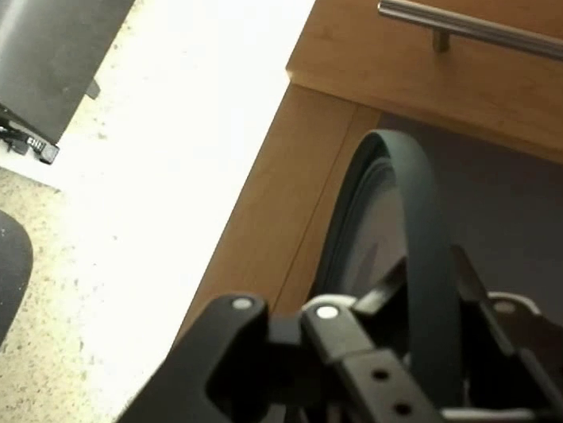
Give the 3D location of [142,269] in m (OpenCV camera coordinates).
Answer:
(-0.163, 0.068, 0.699)

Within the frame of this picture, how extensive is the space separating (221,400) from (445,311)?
0.05m

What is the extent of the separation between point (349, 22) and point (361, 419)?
1.090ft

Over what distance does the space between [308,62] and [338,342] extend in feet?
0.95

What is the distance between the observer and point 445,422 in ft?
0.27

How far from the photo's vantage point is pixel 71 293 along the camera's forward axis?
27.54 inches

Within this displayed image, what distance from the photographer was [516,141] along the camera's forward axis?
0.35 m

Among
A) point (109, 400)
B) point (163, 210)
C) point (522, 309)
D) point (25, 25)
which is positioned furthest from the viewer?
point (163, 210)

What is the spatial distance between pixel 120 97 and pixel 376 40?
46.9 cm

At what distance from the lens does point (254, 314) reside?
0.400 feet

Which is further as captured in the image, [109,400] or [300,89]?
[109,400]

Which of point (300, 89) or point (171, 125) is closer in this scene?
point (300, 89)

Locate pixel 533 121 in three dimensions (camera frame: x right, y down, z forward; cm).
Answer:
(15.3, -5.5, 34.7)

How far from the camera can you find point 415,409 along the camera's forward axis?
0.284 feet

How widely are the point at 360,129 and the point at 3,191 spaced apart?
0.54 m

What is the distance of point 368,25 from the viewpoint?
14.94 inches

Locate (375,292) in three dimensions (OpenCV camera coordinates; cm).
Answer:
(2.2, 1.9, 13.5)

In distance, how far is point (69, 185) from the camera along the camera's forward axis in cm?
73.8

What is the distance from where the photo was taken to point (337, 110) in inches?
14.98

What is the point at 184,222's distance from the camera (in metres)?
0.71

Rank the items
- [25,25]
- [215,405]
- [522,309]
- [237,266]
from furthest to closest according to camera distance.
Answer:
[25,25] → [237,266] → [522,309] → [215,405]

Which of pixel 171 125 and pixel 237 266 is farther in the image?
pixel 171 125

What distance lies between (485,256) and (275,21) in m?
0.52
